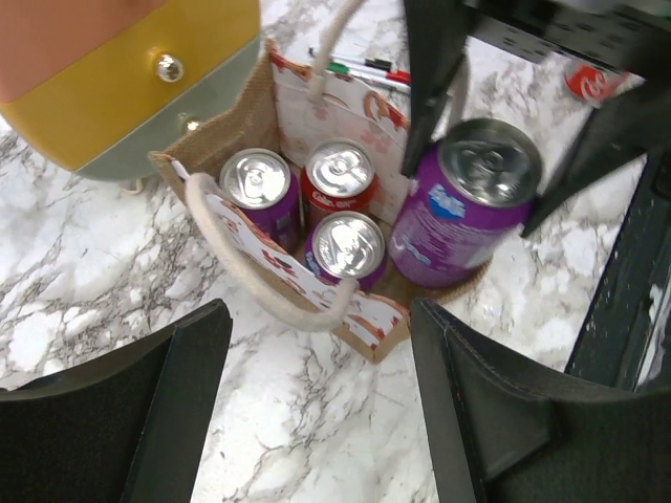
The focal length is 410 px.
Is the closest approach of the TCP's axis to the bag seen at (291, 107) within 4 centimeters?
no
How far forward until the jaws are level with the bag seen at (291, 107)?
25.0 centimeters
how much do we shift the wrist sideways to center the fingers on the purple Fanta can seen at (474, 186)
right: 7.4 centimeters
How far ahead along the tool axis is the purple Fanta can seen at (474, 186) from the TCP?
7.3 centimeters
